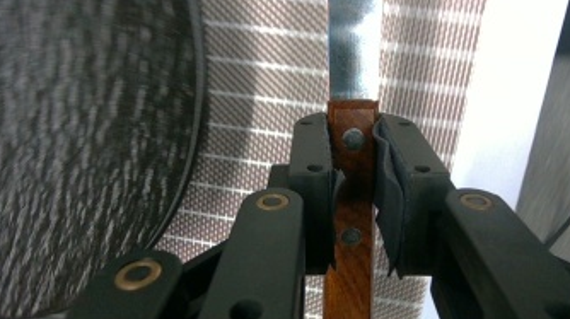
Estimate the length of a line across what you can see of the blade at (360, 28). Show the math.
True size: about 1.3 cm
Endpoints: (330, 28), (379, 28)
Apparent size = 379 - 330 = 49 px
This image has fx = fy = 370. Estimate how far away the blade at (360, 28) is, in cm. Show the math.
Distance = focal length * true size / apparent size = 370 * 1.3 / 49 = 9.8 cm
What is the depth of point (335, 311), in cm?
10.4
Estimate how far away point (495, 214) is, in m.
0.071
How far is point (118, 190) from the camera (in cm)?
14.2
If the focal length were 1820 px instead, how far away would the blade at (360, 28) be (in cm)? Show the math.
Distance = focal length * true size / apparent size = 1820 * 1.3 / 49 = 48.3 cm
